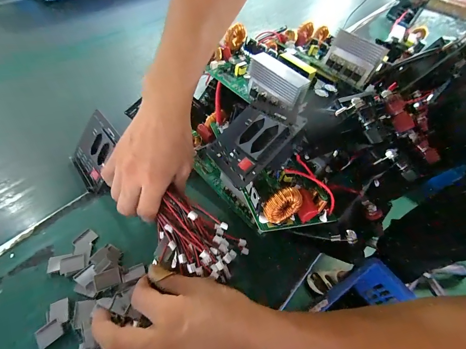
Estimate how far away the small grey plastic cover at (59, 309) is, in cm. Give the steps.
Edges: (63, 298), (63, 323)
Actual size ≈ 2.5 cm
Size in the image = 323 − 298 = 25 px
Focal length ≈ 250 px
Depth = focal length × actual size ÷ size in the image = 250 × 2.5 ÷ 25 = 25.0 cm
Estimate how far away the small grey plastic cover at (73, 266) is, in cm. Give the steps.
Edges: (59, 265), (85, 265)
Actual size ≈ 2.9 cm
Size in the image = 85 − 59 = 26 px
Depth = focal length × actual size ÷ size in the image = 250 × 2.9 ÷ 26 = 27.9 cm
